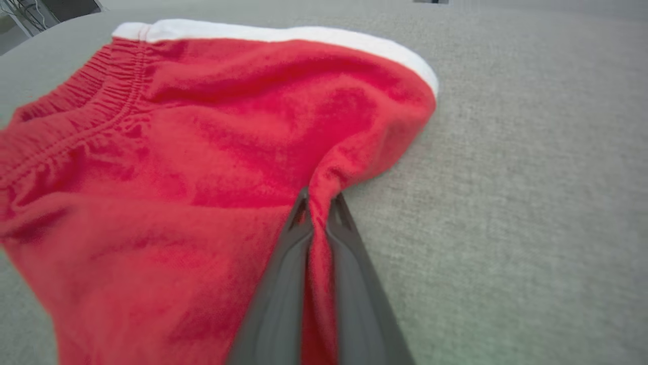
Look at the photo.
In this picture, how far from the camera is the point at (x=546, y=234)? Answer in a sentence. In camera coordinates, the point at (x=546, y=234) has a depth of 0.086 m.
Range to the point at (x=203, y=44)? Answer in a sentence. The point at (x=203, y=44) has a depth from the camera of 0.114 m.
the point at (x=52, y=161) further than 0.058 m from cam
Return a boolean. True
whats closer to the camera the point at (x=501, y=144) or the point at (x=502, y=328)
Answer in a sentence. Comparing how far the point at (x=501, y=144) and the point at (x=502, y=328) are from the camera, the nearer is the point at (x=502, y=328).
